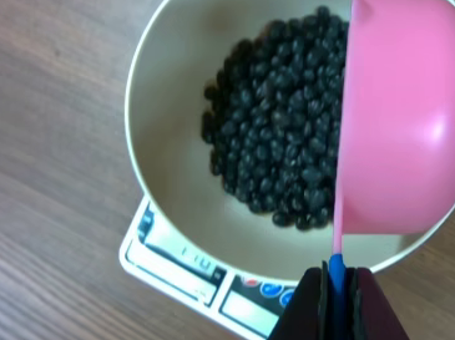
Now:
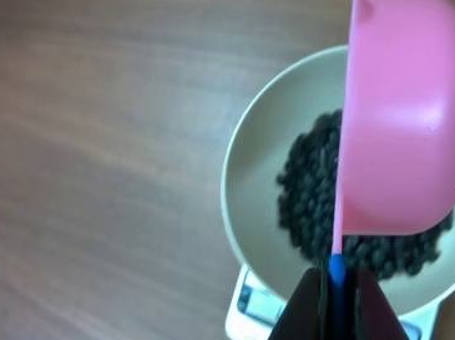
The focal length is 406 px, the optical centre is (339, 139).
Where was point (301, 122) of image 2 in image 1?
[244, 24]
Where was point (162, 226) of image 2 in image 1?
[51, 124]
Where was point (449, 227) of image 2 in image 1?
hidden
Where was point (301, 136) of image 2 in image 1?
[243, 43]
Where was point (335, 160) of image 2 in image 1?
[281, 78]
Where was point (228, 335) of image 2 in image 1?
[121, 264]
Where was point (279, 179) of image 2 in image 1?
[208, 93]
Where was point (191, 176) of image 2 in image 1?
[96, 69]
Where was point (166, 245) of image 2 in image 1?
[54, 149]
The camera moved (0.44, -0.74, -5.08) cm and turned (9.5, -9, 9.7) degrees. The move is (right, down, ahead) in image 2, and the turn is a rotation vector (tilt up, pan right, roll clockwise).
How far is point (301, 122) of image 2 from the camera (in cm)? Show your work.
Match in image 1: (244, 24)
Lens distortion: small
Without the rotation = (244, 24) rotated by (-9.5, 9, -9.7) degrees = (300, 107)
Shift in y = 107 − 122 = -15 px
Pixels from centre = 107 − 139 = -32 px
Depth = (focal length × move down − pixels from centre × move ahead) ÷ shift = (406 × (-0.74) − (-32) × (-5.08)) ÷ (-15) = (-300.44 − 162.56) ÷ (-15) = -463 ÷ (-15) = 30.9 cm
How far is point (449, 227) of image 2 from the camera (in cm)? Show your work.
Match in image 1: hidden, so can't triangulate
Depth ≈ 27.0 cm
